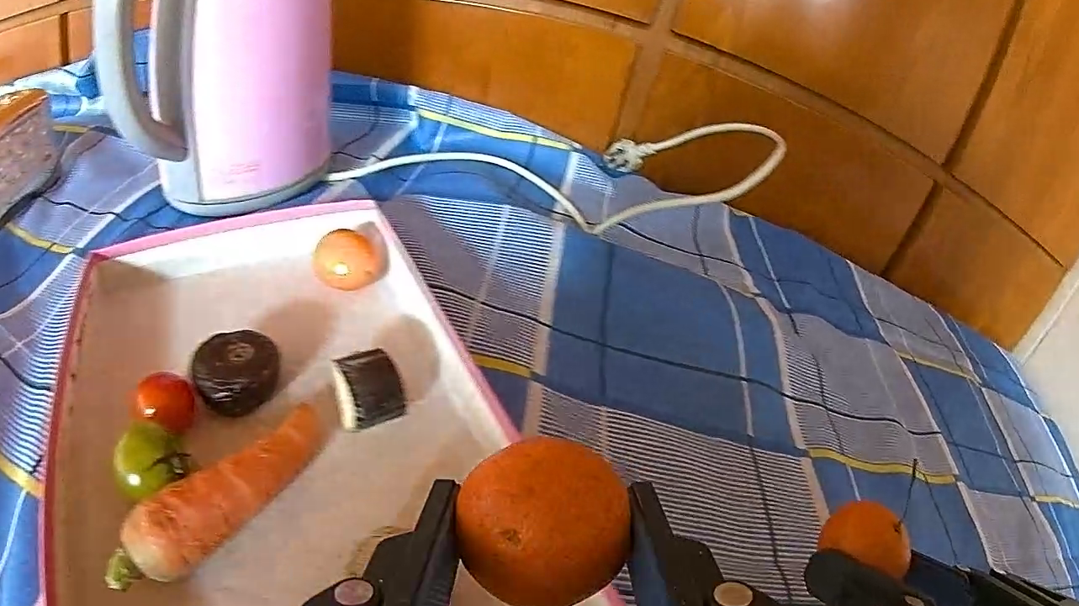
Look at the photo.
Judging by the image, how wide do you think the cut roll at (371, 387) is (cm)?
2.8 centimetres

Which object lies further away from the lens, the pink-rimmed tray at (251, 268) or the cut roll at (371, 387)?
the pink-rimmed tray

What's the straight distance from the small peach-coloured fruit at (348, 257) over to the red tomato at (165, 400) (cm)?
12.4 centimetres

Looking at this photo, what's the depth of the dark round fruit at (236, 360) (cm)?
19.4 centimetres

